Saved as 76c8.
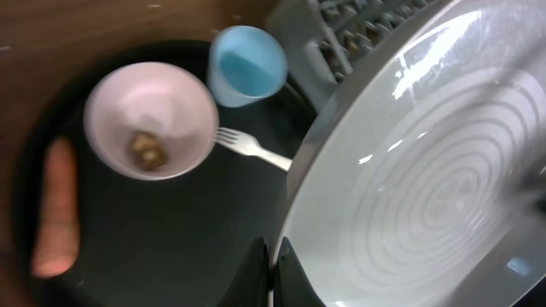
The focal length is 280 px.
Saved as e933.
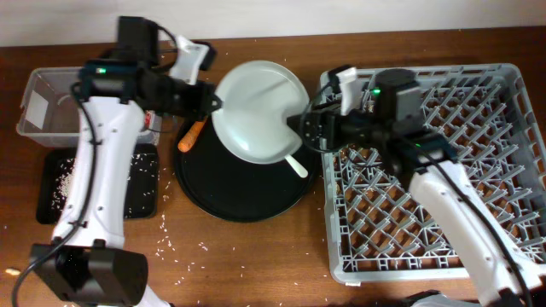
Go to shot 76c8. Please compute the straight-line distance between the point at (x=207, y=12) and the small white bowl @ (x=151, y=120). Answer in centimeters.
16.7
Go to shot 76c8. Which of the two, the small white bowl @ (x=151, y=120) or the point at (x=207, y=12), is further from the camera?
point at (x=207, y=12)
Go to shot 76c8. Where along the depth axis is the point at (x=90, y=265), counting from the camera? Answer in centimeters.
28.3
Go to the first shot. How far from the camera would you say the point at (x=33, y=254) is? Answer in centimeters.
25.4
